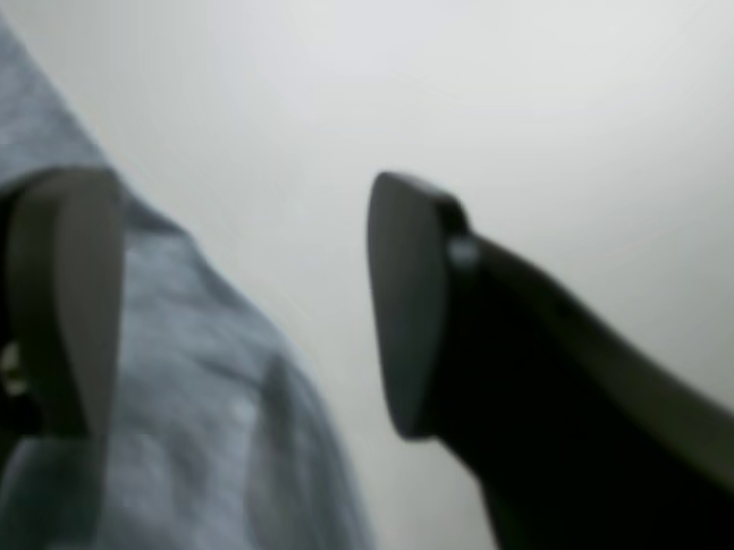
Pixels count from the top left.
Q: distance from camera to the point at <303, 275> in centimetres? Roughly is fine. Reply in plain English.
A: The camera is 20 centimeters from the point at <303, 275>.
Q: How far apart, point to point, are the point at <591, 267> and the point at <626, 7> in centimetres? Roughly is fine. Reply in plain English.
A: 9 centimeters
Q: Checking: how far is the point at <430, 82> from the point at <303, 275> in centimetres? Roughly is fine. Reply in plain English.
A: Straight line: 8 centimeters.
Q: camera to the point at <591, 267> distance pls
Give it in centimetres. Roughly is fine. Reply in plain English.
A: 22 centimeters, roughly.
